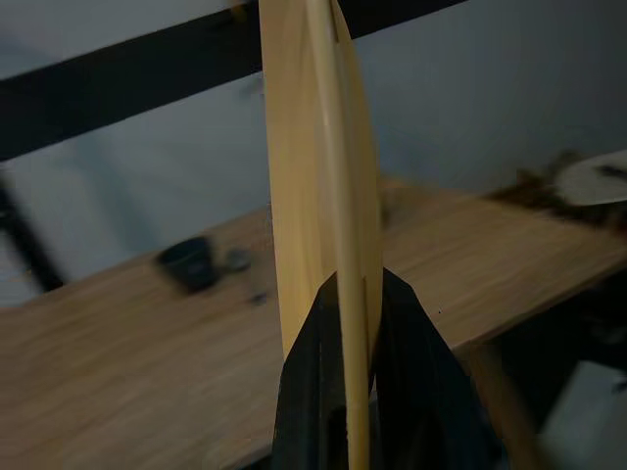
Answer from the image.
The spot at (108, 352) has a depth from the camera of 48 centimeters.
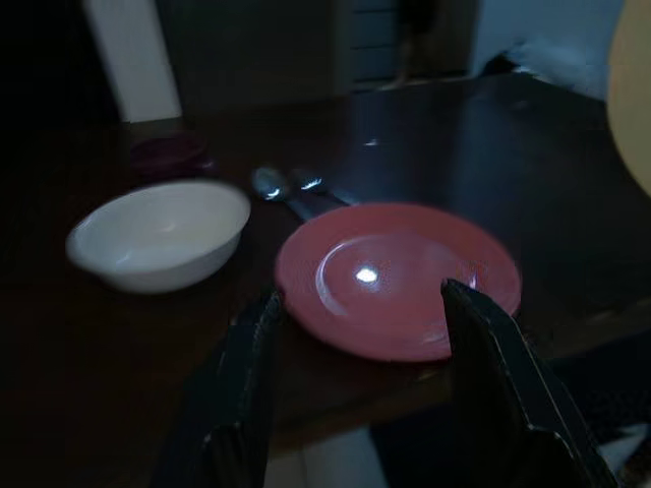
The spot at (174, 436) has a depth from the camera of 6 centimeters.
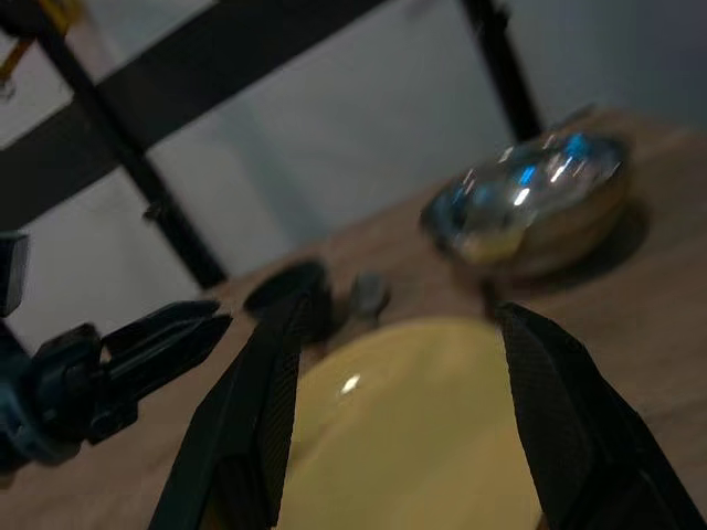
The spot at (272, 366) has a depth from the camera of 8 centimeters.
